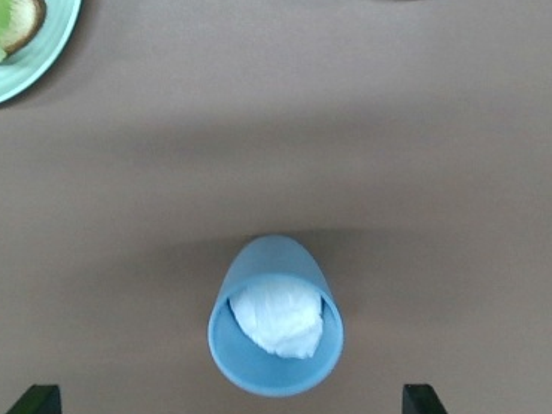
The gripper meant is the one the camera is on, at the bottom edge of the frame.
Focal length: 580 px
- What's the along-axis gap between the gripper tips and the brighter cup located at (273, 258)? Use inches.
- Roughly 8.1 inches.
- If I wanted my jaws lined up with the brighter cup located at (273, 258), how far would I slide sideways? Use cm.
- 1.2 centimeters right.
